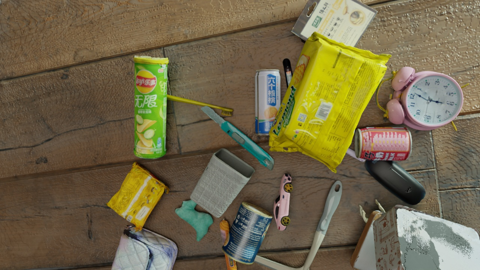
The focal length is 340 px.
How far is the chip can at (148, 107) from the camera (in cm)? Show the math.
Edges: (150, 56), (150, 159)
Actual size parallel to the image plane ≈ 22.2 cm
Size in pixels = 159 - 56 = 103 px
Depth = focal length * actual size / size in pixels = 340 * 22.2 / 103 = 73.3 cm
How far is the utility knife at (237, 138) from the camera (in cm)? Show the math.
Edges: (204, 106), (273, 166)
Actual size parallel to the image plane ≈ 20.2 cm
Size in pixels = sqrt((273 - 204)^2 + (166 - 106)^2) = 91 px
Depth = focal length * actual size / size in pixels = 340 * 20.2 / 91 = 75.5 cm
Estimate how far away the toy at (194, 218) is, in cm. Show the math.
Edges: (183, 201), (207, 232)
Actual size parallel to the image plane ≈ 9.0 cm
Size in pixels = sqrt((207 - 183)^2 + (232 - 201)^2) = 39 px
Depth = focal length * actual size / size in pixels = 340 * 9.0 / 39 = 78.5 cm
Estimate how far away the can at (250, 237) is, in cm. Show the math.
Edges: (258, 206), (235, 260)
Actual size parallel to the image plane ≈ 12.7 cm
Size in pixels = sqrt((258 - 235)^2 + (260 - 206)^2) = 59 px
Depth = focal length * actual size / size in pixels = 340 * 12.7 / 59 = 73.2 cm
